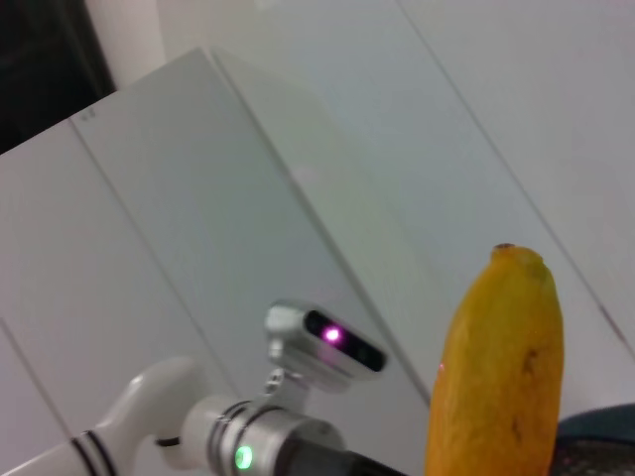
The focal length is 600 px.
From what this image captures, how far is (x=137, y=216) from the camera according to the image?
1.31 meters

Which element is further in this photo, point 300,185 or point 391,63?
point 300,185

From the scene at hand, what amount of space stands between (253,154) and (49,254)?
485 millimetres

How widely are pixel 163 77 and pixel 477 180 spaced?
0.89m

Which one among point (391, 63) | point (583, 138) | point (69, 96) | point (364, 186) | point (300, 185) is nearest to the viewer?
point (583, 138)

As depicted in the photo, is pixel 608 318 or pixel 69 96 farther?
pixel 69 96

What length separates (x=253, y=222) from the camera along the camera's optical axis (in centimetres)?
131.4

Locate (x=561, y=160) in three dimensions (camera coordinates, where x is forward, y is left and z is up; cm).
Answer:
(54.1, -21.1, 7.1)

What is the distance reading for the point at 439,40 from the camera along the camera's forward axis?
0.60m

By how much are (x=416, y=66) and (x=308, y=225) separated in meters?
0.69

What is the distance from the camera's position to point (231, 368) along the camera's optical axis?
1.29m

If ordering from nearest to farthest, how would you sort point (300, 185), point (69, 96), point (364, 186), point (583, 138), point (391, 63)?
point (583, 138) → point (391, 63) → point (364, 186) → point (300, 185) → point (69, 96)

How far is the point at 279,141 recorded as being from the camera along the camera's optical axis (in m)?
1.20

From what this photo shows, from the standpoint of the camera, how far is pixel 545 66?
500 mm

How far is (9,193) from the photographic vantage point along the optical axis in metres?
1.30

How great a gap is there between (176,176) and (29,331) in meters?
0.45

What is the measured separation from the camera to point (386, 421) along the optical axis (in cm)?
129.6

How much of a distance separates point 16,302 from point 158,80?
56.3 centimetres

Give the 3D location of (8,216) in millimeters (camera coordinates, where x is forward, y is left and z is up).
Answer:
(1296, 675, 50)

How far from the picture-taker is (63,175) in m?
1.31

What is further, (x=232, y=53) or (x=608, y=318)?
(x=232, y=53)

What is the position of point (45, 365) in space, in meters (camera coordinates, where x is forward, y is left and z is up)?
(1.276, 0.587, -0.264)

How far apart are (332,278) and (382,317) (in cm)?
13.9
